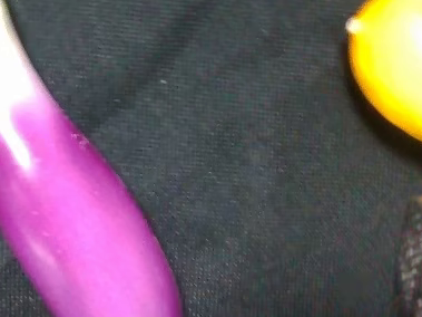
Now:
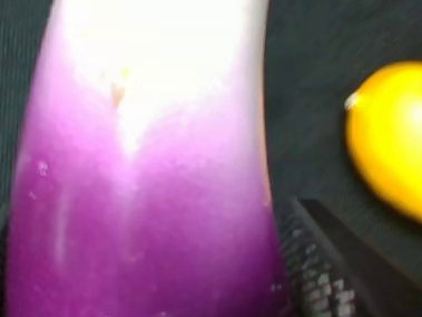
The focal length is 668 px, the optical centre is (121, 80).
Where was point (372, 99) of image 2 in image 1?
[371, 24]
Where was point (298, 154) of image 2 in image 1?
[299, 92]
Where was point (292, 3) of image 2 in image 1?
out of view
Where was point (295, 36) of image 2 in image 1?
out of view
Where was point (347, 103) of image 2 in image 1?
[346, 35]
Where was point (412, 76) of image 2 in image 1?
out of view
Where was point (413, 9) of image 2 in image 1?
out of view
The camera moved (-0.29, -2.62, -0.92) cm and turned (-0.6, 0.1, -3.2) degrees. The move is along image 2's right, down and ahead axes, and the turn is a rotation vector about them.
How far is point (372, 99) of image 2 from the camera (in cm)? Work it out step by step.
In image 1: (371, 24)
Lens distortion: small
With the camera's turn undone = (371, 24) rotated by (0.6, -0.1, 3.2) degrees = (373, 31)
Disparity in y = 31 − 99 = -68 px
Pixels from centre = 31 − 80 = -49 px
Depth = (focal length × move down − pixels from centre × move ahead) ÷ disparity = (668 × (-2.62) − (-49) × (-0.92)) ÷ (-68) = (-1750.16 − 45.08) ÷ (-68) = -1795.24 ÷ (-68) = 26.4 cm
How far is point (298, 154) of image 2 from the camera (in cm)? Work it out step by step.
In image 1: (299, 92)
Lens distortion: small
With the camera's turn undone = (299, 92) rotated by (0.6, -0.1, 3.2) degrees = (297, 95)
Disparity in y = 95 − 154 = -59 px
Pixels from centre = 95 − 80 = 15 px
Depth = (focal length × move down − pixels from centre × move ahead) ÷ disparity = (668 × (-2.62) − 15 × (-0.92)) ÷ (-59) = (-1750.16 − (-13.8)) ÷ (-59) = -1736.36 ÷ (-59) = 29.4 cm
